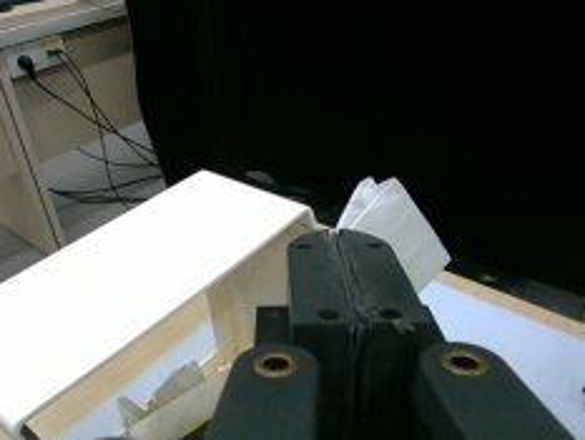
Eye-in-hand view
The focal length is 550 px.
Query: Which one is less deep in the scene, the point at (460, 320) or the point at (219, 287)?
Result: point at (219, 287)
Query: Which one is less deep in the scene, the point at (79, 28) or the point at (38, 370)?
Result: point at (38, 370)
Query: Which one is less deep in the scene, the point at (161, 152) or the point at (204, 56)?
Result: point at (204, 56)
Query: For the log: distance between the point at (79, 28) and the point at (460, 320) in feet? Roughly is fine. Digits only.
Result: 5
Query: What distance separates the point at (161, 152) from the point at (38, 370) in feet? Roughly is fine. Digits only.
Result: 5
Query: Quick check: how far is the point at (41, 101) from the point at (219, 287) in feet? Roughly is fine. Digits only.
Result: 5
